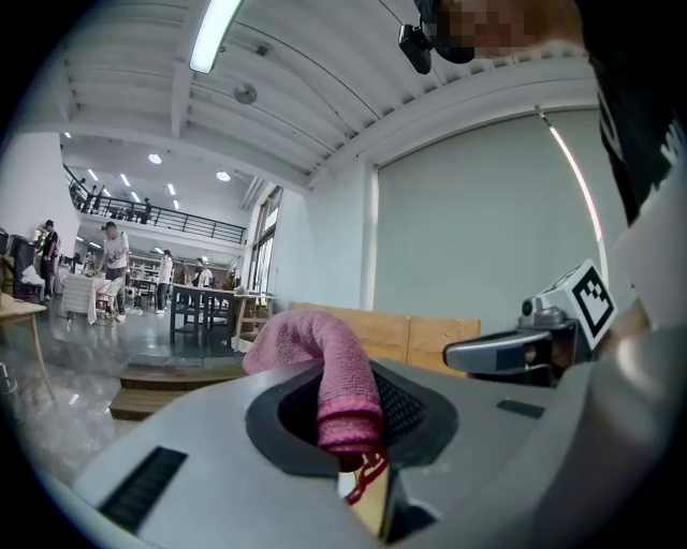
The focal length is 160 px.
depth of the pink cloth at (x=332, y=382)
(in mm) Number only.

67

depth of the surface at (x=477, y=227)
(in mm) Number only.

933

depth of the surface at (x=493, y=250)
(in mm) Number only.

845

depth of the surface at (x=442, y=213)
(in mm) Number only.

1121

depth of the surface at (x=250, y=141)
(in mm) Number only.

1546

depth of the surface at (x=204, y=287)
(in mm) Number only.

1779

